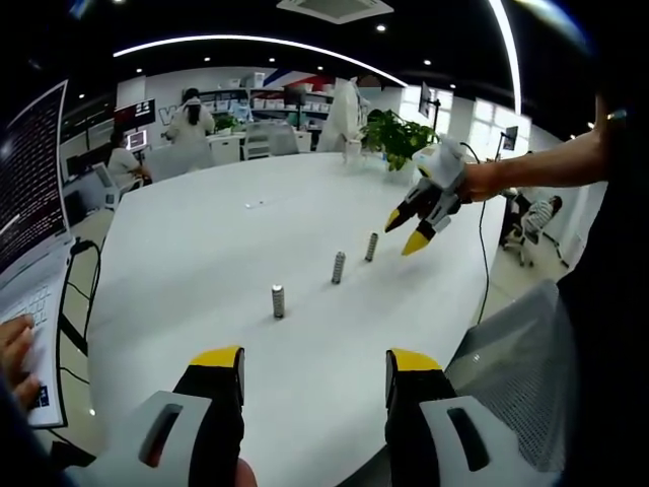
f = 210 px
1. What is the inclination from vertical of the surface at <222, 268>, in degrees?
90
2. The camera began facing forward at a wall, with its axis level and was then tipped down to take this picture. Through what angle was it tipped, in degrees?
33
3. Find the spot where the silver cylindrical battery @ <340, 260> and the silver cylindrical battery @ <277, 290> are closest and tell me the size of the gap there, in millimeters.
100
